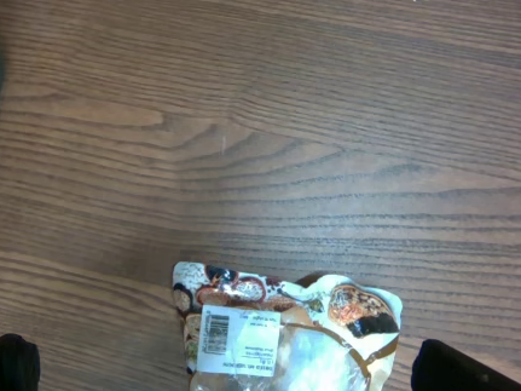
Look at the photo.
Estimate the distance that separates the packet at (289, 344) and the white label at (238, 332). about 34 millimetres
the white label at (238, 332), width about 49 millimetres
